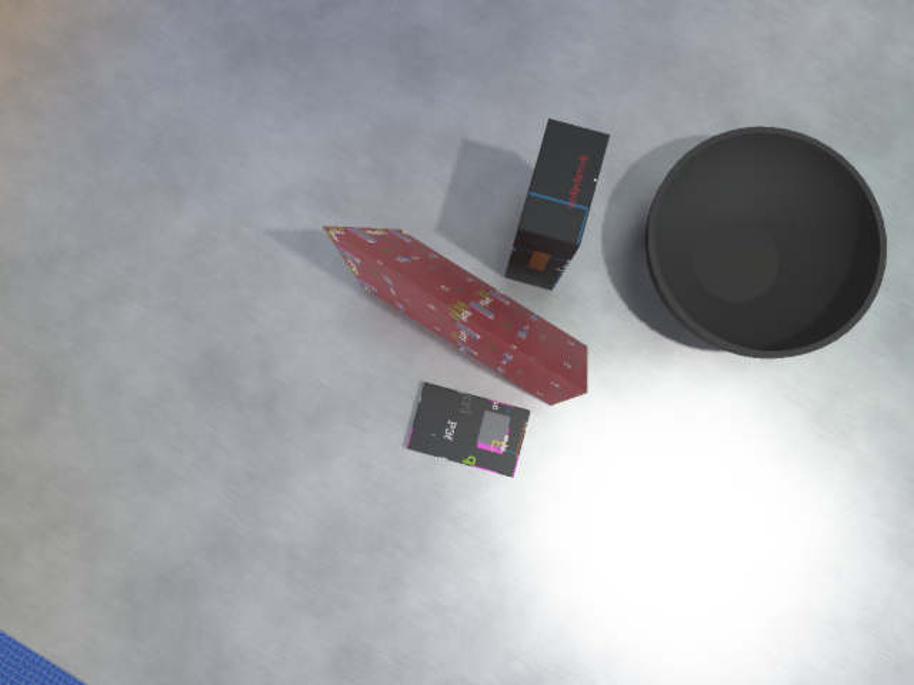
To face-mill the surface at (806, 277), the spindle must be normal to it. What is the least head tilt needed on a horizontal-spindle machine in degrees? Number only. 54
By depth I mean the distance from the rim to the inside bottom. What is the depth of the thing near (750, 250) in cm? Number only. 4.7
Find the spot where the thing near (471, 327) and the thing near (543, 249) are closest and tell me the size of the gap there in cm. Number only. 0.9
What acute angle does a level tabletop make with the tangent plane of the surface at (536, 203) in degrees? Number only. 0
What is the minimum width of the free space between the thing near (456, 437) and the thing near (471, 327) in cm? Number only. 0.9
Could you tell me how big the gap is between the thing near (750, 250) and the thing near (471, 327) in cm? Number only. 5.1
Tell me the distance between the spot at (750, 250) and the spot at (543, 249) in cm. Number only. 16.2
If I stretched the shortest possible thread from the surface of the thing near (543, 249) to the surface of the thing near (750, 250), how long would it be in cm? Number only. 3.8
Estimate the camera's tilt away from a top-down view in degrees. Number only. 7
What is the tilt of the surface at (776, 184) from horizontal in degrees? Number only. 43
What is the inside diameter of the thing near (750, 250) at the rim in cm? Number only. 12.5
